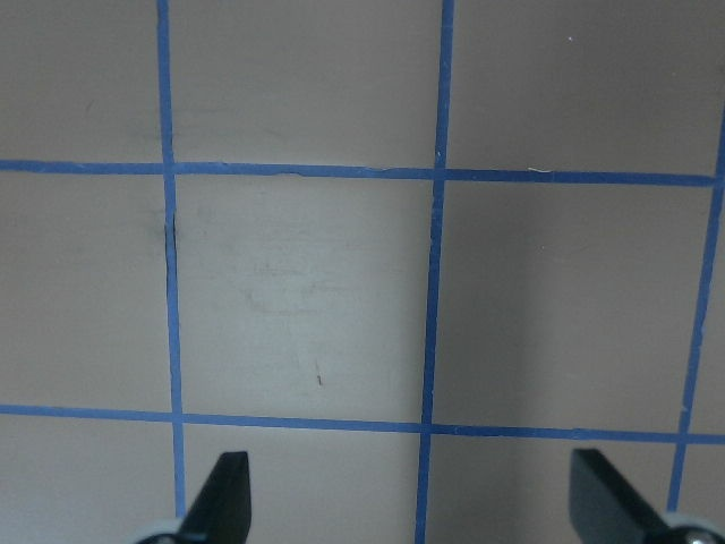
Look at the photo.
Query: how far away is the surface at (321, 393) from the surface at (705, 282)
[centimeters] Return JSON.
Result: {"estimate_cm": 36.2}
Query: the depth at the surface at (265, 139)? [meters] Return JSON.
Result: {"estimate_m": 0.459}
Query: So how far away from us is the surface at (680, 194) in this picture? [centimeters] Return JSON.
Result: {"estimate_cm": 45.3}
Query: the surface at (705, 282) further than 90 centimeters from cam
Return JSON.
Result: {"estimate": false}
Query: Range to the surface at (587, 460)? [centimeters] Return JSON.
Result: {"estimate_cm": 13.6}
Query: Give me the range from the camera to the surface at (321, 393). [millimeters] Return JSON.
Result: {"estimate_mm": 497}
